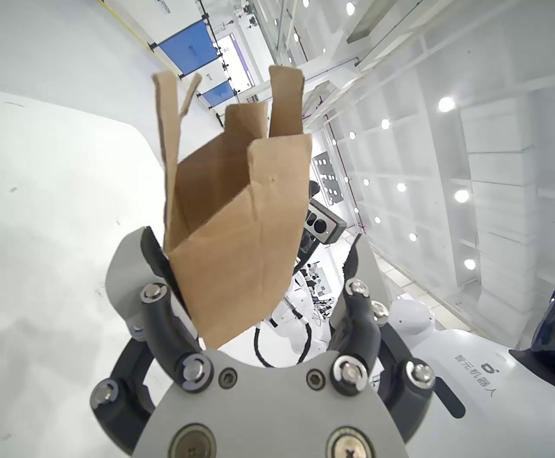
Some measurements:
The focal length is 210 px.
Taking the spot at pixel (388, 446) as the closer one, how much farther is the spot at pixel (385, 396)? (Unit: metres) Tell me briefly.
Around 0.02 m, I think.

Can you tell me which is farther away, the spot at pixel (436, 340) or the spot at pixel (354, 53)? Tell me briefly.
Looks like the spot at pixel (354, 53).

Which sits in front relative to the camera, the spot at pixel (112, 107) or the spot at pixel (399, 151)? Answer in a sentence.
Pretty sure it's the spot at pixel (112, 107).

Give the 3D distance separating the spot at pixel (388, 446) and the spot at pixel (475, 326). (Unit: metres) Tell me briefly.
About 6.75 m.

